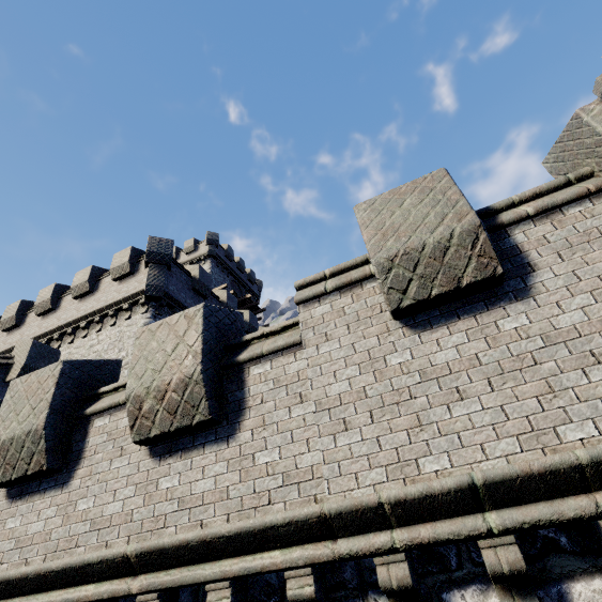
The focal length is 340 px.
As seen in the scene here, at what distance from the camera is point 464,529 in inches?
123

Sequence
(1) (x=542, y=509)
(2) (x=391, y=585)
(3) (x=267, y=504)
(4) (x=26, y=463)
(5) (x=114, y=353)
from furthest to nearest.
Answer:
(5) (x=114, y=353), (4) (x=26, y=463), (3) (x=267, y=504), (2) (x=391, y=585), (1) (x=542, y=509)

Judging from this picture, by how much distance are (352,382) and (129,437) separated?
11.9ft

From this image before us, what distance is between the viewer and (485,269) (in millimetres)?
3933

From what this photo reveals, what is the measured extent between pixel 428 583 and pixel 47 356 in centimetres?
1794

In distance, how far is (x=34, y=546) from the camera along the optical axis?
5004 millimetres

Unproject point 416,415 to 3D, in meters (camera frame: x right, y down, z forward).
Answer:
(1.27, 1.26, 3.74)

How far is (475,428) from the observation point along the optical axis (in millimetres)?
3449

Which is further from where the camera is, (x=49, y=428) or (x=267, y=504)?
(x=49, y=428)

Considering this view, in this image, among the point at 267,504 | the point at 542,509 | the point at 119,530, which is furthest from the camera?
the point at 119,530

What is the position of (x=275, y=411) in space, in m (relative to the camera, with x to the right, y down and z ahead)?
(-0.34, 1.46, 4.51)

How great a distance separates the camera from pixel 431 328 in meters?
4.17

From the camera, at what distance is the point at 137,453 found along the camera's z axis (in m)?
5.09

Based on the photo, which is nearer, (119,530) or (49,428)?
(119,530)

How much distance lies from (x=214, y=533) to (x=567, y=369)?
423cm

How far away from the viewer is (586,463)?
2941 mm

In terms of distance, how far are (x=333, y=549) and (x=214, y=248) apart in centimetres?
3725

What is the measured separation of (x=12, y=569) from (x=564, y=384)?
758 centimetres

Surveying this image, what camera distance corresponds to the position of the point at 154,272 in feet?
60.6

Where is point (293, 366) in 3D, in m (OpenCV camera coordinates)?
(-0.10, 0.91, 4.75)

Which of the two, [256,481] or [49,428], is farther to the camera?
[49,428]

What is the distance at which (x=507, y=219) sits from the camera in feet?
14.4

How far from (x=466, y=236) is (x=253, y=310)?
36.7m
